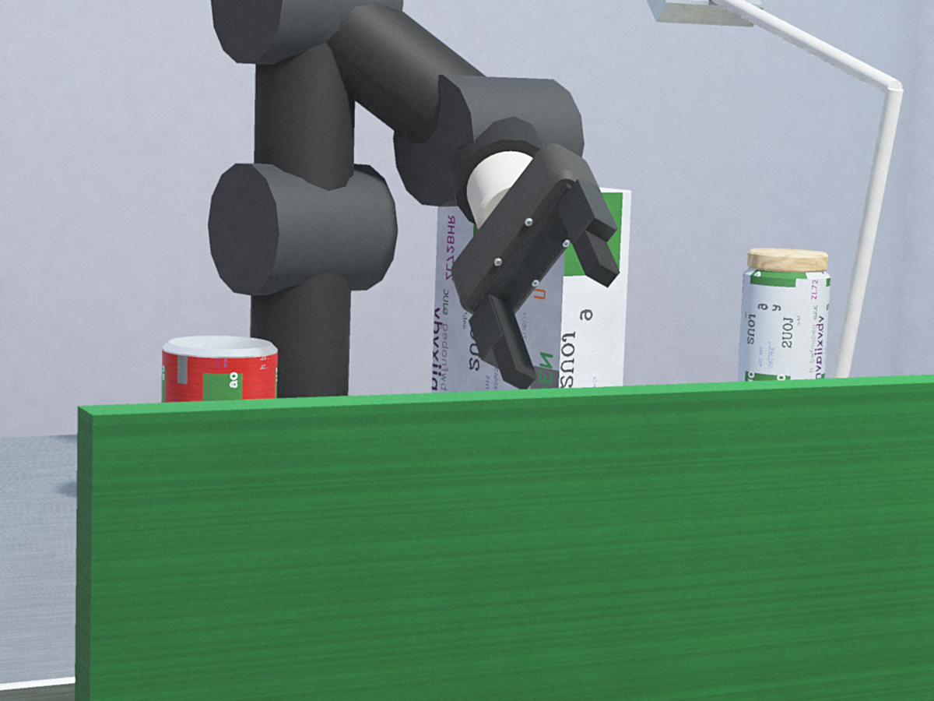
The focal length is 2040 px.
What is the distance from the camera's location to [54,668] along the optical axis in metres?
0.965

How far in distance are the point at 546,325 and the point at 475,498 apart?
78.9 cm

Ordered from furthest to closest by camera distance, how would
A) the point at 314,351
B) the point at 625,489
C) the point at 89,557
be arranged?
the point at 314,351 → the point at 625,489 → the point at 89,557

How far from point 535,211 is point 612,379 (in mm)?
280

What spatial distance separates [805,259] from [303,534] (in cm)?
108.0

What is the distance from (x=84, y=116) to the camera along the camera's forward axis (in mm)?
3901

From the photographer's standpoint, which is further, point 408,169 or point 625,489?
point 408,169

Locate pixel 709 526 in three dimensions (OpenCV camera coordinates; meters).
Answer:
(0.094, 0.068, 0.791)

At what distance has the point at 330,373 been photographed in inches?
56.81

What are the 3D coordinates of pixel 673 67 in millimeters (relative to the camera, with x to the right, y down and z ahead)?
(467, -639, 4596)

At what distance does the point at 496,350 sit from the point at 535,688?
0.530 meters

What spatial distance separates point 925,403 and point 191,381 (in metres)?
0.580

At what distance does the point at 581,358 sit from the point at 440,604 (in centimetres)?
79.7

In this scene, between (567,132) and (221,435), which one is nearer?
(221,435)

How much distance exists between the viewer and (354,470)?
2.372 feet

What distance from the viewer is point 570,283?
151.5 centimetres

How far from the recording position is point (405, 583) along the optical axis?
2.420 ft

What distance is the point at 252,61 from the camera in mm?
1402

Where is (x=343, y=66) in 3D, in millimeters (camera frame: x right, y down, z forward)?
(-86, -197, 1416)

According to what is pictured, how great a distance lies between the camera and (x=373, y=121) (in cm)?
422.2

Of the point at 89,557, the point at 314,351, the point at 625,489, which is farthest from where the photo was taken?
the point at 314,351

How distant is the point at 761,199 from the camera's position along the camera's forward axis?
188.01 inches

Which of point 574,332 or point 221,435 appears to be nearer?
point 221,435
